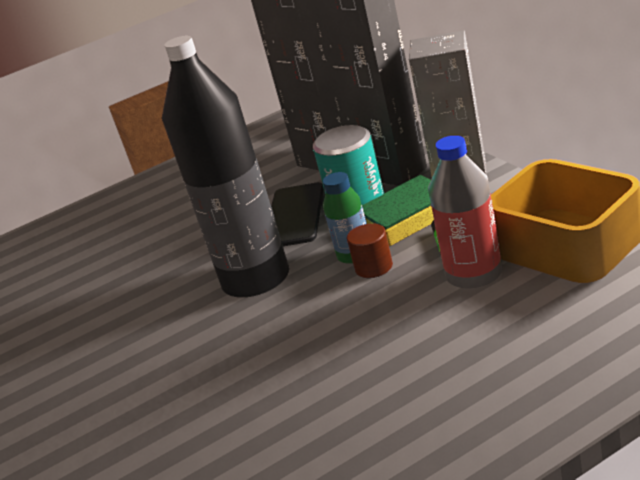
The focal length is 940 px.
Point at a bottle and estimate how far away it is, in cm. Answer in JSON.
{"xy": [341, 212], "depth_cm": 109.7}
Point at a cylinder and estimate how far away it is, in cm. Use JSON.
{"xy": [369, 250], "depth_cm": 107.6}
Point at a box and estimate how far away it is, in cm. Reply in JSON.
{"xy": [446, 94], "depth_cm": 115.7}
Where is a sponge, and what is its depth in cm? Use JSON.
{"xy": [401, 209], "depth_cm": 115.4}
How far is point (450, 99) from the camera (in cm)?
116.0
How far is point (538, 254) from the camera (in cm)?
101.9
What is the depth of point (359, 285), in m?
1.091
